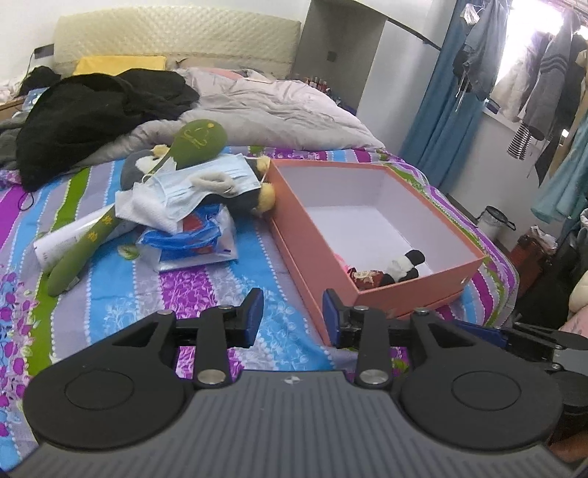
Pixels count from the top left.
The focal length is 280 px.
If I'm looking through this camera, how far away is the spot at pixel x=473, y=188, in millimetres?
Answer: 2055 millimetres
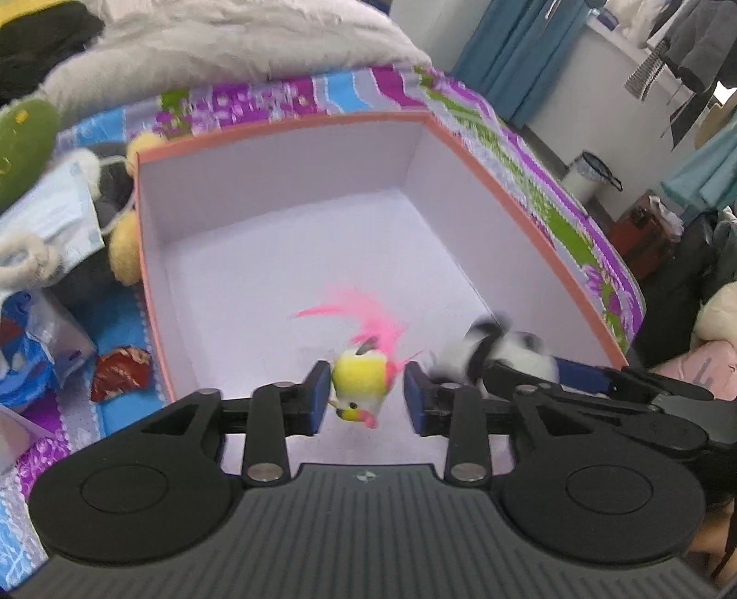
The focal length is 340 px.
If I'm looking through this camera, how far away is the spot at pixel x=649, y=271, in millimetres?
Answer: 1156 millimetres
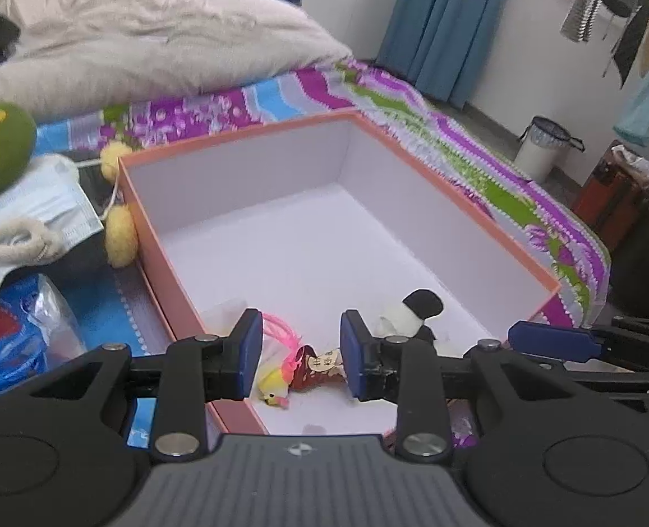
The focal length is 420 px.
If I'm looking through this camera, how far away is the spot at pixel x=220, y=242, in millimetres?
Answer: 479 millimetres
